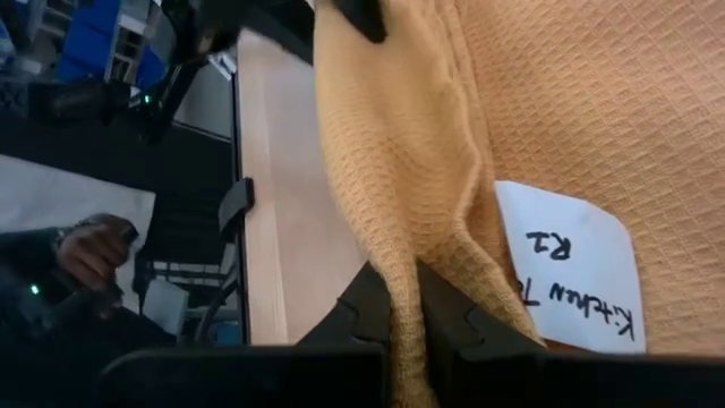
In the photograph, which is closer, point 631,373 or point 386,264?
point 631,373

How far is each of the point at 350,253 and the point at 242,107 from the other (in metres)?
0.17

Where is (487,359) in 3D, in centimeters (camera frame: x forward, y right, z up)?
(5.0, 1.7, -2.1)

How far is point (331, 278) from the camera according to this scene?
0.16m

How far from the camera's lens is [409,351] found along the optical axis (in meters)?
0.07

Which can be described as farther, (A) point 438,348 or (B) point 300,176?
(B) point 300,176

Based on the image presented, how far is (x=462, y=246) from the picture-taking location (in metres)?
0.11

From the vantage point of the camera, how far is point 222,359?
34 millimetres

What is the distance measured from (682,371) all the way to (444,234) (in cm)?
7.7

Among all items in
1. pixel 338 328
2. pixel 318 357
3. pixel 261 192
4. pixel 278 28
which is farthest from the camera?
pixel 261 192

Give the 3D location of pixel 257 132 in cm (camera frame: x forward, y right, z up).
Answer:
(24.3, -7.1, 4.9)

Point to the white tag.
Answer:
[569,269]

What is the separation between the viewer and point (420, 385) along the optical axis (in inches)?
2.94

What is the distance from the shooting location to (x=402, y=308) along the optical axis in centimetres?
7.9

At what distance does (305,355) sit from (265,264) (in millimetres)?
182

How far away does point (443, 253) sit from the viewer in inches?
4.28

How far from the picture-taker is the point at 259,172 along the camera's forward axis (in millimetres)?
231

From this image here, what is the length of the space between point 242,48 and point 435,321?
0.940 feet
